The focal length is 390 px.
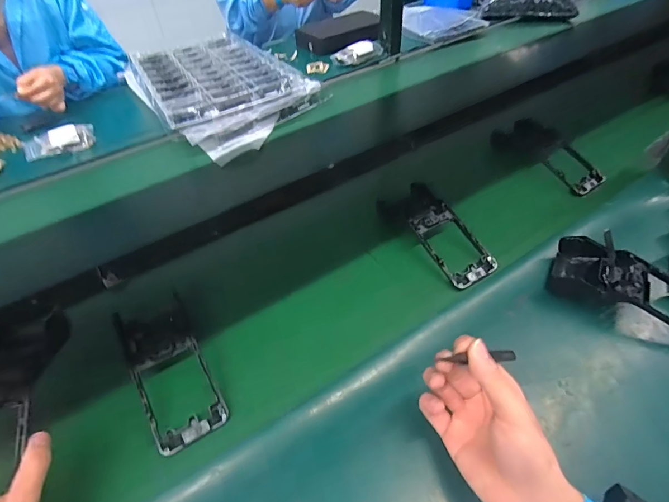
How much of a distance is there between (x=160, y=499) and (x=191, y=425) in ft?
0.218

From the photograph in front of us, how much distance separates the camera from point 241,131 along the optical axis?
795mm

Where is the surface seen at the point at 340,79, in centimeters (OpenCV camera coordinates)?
(1.5, -41.6, 94.0)

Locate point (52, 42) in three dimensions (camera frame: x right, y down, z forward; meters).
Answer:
(-0.689, -0.511, 0.941)

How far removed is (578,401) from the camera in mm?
398

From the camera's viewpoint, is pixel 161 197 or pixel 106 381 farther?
pixel 161 197

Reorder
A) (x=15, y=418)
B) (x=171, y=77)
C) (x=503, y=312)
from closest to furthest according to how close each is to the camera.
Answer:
(x=15, y=418)
(x=503, y=312)
(x=171, y=77)

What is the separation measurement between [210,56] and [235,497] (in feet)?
3.286

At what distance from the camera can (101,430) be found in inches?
14.75

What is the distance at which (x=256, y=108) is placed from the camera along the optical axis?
2.645 ft

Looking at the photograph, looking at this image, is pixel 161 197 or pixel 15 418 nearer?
pixel 15 418

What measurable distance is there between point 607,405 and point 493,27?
108.7 cm

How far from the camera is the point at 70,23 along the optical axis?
3.100 ft

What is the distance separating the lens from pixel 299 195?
2.261 feet

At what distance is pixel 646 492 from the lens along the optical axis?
35.2 centimetres

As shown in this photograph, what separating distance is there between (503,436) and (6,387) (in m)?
0.423

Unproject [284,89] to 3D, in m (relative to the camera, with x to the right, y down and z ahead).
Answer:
(-0.106, -0.341, 0.818)

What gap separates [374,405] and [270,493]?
127mm

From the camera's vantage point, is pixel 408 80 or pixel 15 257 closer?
pixel 15 257

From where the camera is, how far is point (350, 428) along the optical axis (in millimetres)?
391

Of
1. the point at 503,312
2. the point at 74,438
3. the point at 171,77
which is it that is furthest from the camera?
the point at 171,77

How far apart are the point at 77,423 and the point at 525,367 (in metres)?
0.452

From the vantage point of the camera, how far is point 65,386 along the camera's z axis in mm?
368
